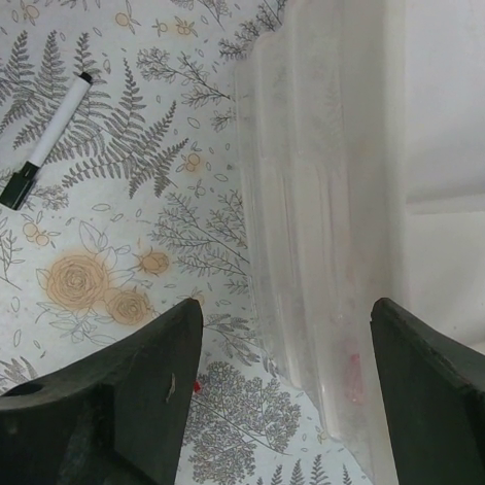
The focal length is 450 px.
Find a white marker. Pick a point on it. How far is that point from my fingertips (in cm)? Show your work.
Where the fingertips would meet: pixel (286, 307), depth ≈ 14.9 cm
White marker: pixel (15, 193), depth ≈ 29.4 cm
Forward = object depth - fingertip depth = 29.4 - 14.9 = 14.5 cm
Right of the fingertips ≈ -18.1 cm
Down from the fingertips ≈ -5.8 cm
Straight-line distance = √(forward² + right² + down²) = √(14.5² + (-18.1)² + (-5.8)²) = 23.9 cm
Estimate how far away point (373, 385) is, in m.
0.189
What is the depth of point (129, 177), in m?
0.325
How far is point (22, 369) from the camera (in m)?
0.322
